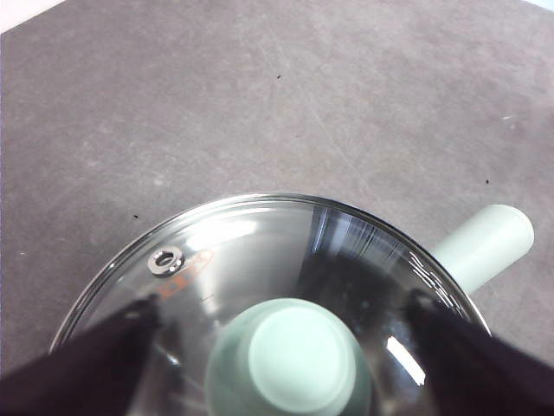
How far are the gripper fingertips from the lid near (234,255), in centimetres? 4.0 cm
